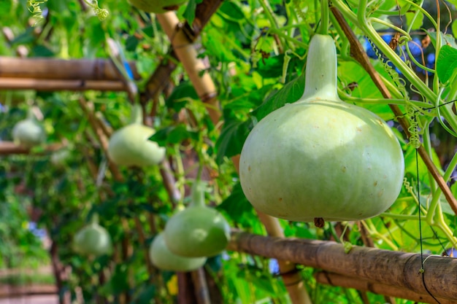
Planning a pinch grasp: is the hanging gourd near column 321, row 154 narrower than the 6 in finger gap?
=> No
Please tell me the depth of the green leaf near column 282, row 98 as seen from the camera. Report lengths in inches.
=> ~55.5 in
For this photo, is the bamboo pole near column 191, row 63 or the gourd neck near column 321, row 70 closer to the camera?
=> The gourd neck
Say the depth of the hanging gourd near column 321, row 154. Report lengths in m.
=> ~1.194 m
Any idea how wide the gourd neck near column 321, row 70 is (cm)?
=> ~4.5 cm
